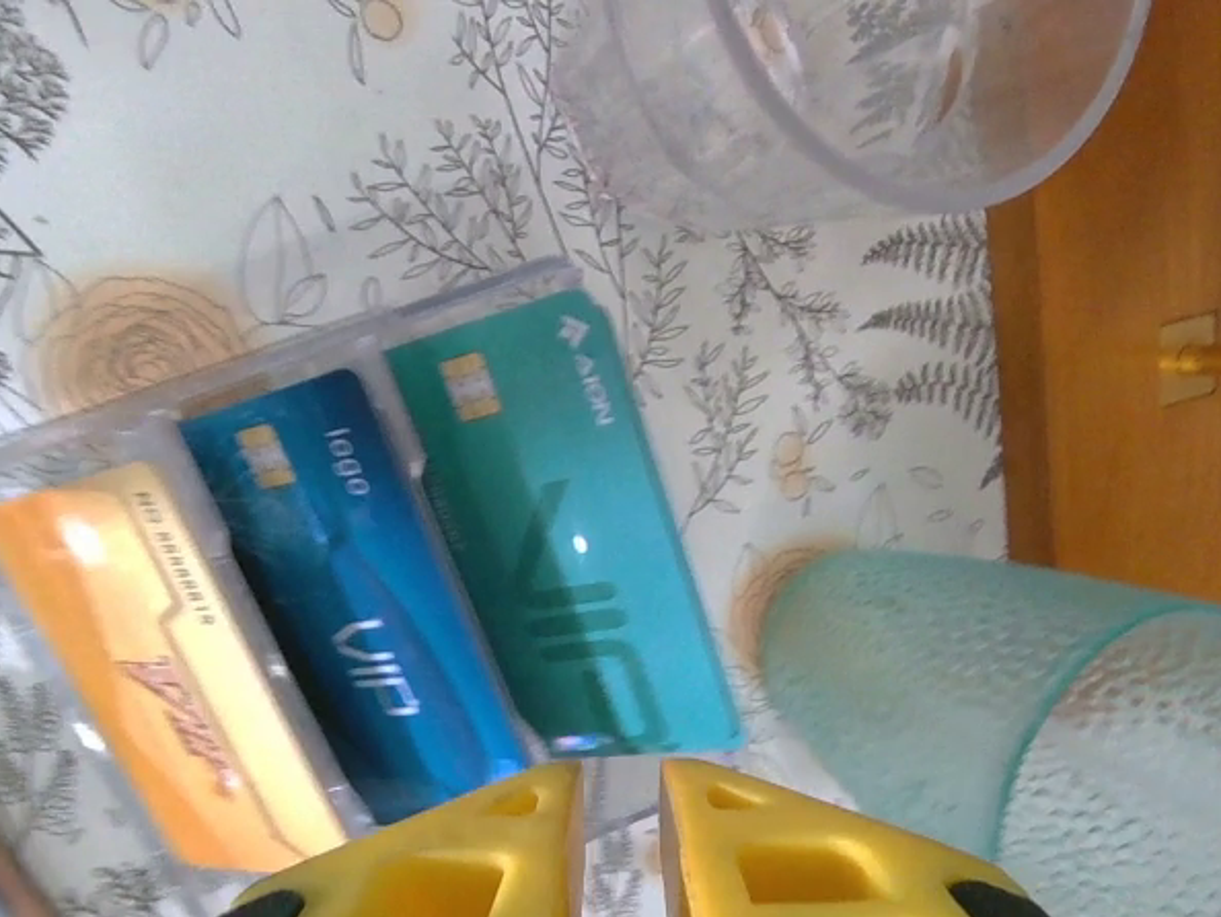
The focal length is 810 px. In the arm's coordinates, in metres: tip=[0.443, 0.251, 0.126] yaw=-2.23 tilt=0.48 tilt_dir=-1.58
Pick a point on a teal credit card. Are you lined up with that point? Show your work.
Teal credit card: pixel (547, 494)
Going straight down, the gripper lands at: (497, 643)
Offset right in the image ≈ 0.009 m
Offset up in the image ≈ 0.028 m
Image right, in the arm's axes = (cos(yaw), sin(yaw)) = (cos(-2.23), sin(-2.23)) = (-0.612, -0.790)
Image up, in the arm's axes = (-sin(yaw), cos(yaw)) = (0.790, -0.612)
Move = offset right · image right + offset up · image up = 0.009 · (-0.612, -0.790) + 0.028 · (0.790, -0.612) = (0.017, -0.024) m
Target = tip + move = (0.443, 0.251) + (0.017, -0.024) = (0.460, 0.227) m
Distance to move = √(0.017² + (-0.024)²) = 0.029 m
Lined up (within 0.02 m)? 0.029 ≥ 0.02, so no
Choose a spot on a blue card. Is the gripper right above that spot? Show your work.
Blue card: pixel (336, 545)
Going straight down, the gripper lands at: (497, 643)
Offset right in the image ≈ -0.027 m
Offset up in the image ≈ 0.021 m
Image right, in the arm's axes = (cos(yaw), sin(yaw)) = (cos(-2.23), sin(-2.23)) = (-0.612, -0.790)
Image up, in the arm's axes = (-sin(yaw), cos(yaw)) = (0.790, -0.612)
Move = offset right · image right + offset up · image up = -0.027 · (-0.612, -0.790) + 0.021 · (0.790, -0.612) = (0.033, 0.008) m
Target = tip + move = (0.443, 0.251) + (0.033, 0.008) = (0.476, 0.259) m
Distance to move = √(0.033² + 0.008²) = 0.034 m
Lined up (within 0.02 m)? 0.034 ≥ 0.02, so no
